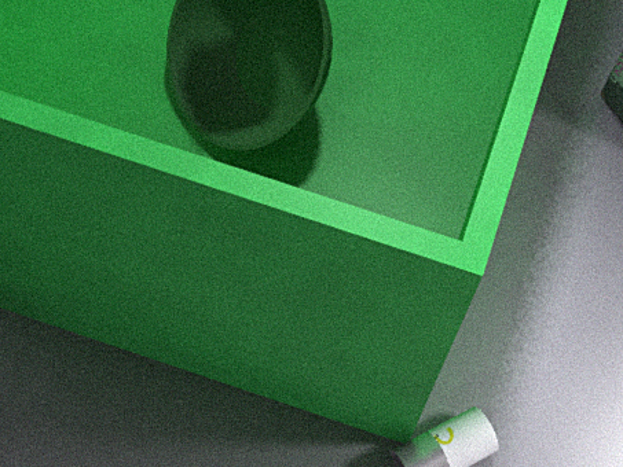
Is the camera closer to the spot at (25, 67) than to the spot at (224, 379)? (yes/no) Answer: no
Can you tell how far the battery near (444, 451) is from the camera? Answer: Around 39.9 centimetres.
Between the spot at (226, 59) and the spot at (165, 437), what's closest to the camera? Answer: The spot at (165, 437) is closer to the camera.
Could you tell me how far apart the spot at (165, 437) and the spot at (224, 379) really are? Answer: It's about 4.2 centimetres.
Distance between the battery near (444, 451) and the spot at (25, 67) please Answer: Around 34.7 centimetres, point to point.
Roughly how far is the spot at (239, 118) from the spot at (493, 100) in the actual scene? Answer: The distance is about 16.1 centimetres.
